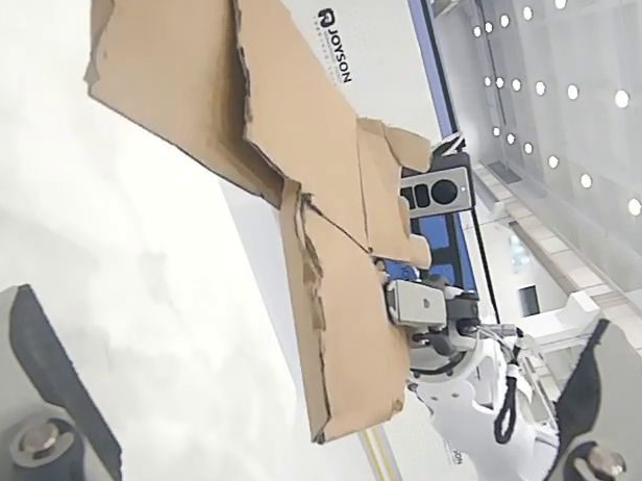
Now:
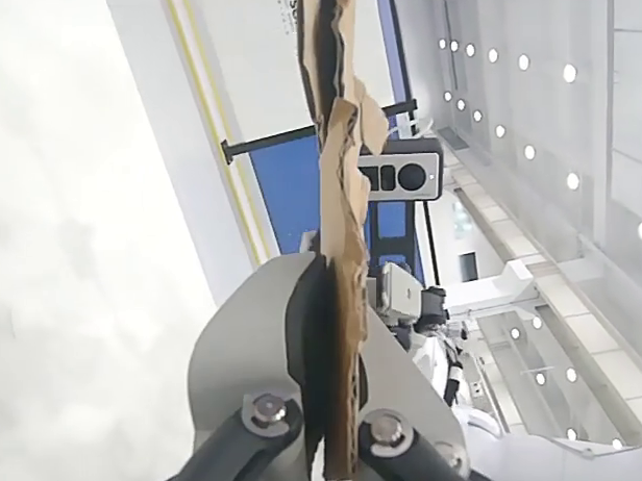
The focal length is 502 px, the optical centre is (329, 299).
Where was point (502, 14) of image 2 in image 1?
[548, 47]
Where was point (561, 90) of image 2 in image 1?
[614, 116]
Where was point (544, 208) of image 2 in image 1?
[606, 236]
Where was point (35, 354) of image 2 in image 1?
[122, 377]
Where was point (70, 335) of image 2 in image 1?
[150, 362]
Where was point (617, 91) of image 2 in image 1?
out of view
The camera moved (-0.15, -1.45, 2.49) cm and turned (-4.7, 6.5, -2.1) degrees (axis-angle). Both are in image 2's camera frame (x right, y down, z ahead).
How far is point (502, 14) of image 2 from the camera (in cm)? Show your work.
In image 1: (548, 47)
Lens distortion: too large to triangulate
Estimated depth ≈ 652.7 cm
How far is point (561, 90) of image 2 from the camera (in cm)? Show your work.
In image 1: (614, 116)
Lens distortion: too large to triangulate
Estimated depth ≈ 586.2 cm
